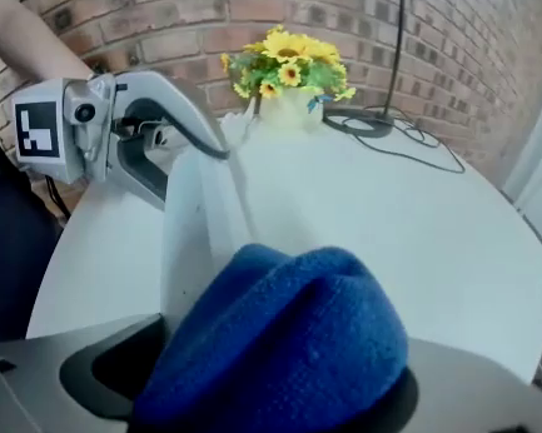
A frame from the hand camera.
Q1. In this picture, how far from the camera is the surface at (90, 193)? I need it in m. Leave out the unit.
A1. 0.189

Q2. Range to the surface at (115, 94)? I need it in m. Leave out the unit.
A2. 0.106

Q3. I need to know: is the surface at (149, 220) nearer the camera than the surface at (263, 80) is? Write 1 for yes and 0 for no.
A3. 1

